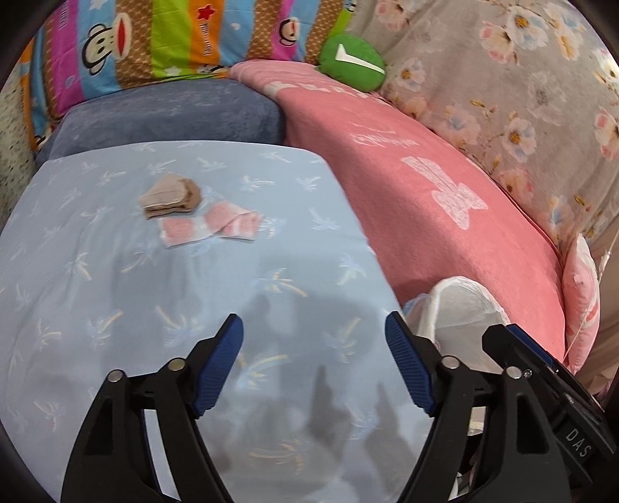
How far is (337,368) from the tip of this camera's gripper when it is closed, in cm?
11.7

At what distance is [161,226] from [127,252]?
54mm

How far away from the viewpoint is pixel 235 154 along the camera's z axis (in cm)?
37.7

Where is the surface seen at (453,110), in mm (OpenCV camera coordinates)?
(595, -612, 759)

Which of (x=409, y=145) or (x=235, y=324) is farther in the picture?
(x=409, y=145)

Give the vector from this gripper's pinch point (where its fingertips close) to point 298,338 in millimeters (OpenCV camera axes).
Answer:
(-16, 49, 91)

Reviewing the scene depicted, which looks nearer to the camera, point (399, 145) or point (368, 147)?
point (368, 147)

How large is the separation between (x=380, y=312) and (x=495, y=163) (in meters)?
0.921

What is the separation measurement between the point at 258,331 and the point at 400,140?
2.054 ft

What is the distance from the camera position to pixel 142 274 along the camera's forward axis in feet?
0.667

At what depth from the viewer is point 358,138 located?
1.583 feet

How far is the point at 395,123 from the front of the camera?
0.699m

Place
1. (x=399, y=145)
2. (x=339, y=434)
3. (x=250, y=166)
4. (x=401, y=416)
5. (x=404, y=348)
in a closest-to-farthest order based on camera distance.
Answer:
1. (x=404, y=348)
2. (x=339, y=434)
3. (x=401, y=416)
4. (x=250, y=166)
5. (x=399, y=145)

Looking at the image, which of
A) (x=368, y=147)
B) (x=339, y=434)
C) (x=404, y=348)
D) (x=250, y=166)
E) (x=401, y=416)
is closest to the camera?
(x=404, y=348)

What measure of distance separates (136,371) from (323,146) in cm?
56.6

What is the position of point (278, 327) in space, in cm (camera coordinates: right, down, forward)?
(-3.5, 7.2, 22.3)

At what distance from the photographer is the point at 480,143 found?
739 mm

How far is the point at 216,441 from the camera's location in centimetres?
13.7

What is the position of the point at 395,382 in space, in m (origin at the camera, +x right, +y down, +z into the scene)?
(0.087, 0.139, 0.220)

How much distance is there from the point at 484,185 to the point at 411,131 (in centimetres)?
31.7

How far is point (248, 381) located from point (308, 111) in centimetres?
60.9

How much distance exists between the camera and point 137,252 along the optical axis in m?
0.215

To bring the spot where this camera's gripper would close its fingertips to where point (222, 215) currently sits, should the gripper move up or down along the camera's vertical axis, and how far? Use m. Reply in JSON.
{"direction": "up", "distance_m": 0.079}

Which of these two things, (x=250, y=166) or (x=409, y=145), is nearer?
(x=250, y=166)

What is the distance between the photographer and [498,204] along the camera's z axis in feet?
1.934

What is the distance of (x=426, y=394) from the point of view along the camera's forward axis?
0.210 ft

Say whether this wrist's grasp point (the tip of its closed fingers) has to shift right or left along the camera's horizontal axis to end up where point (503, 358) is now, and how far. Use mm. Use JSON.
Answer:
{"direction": "right", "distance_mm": 102}
